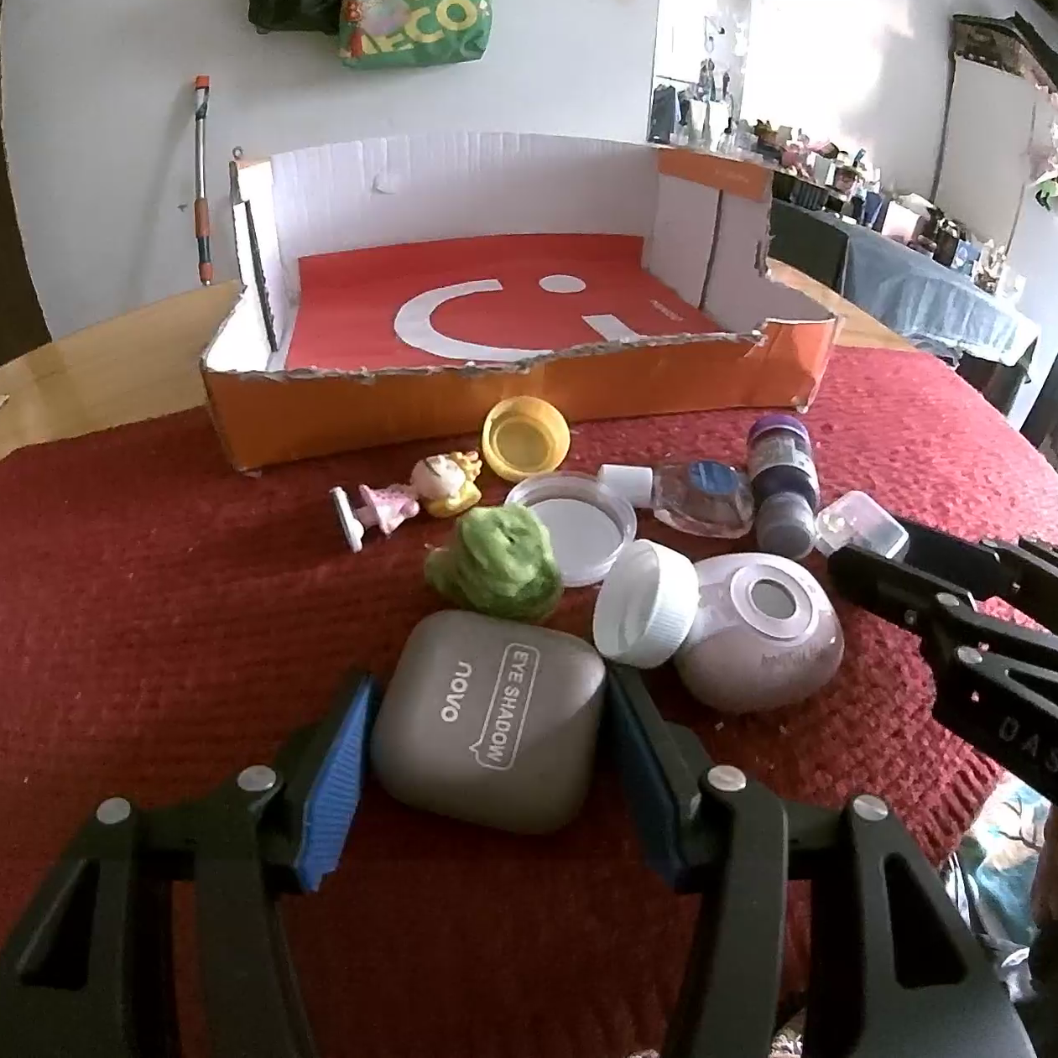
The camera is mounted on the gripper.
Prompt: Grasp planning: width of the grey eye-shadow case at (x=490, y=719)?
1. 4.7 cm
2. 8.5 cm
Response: 1

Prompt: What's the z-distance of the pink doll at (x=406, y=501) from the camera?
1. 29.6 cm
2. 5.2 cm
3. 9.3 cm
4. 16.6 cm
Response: 4

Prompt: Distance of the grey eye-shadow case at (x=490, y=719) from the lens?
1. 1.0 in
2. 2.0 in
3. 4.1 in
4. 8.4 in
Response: 3

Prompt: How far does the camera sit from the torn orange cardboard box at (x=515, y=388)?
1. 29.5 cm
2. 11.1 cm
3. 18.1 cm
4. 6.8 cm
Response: 3

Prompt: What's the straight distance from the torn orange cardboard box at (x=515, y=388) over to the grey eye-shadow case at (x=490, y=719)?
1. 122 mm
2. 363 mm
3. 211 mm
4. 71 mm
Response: 1

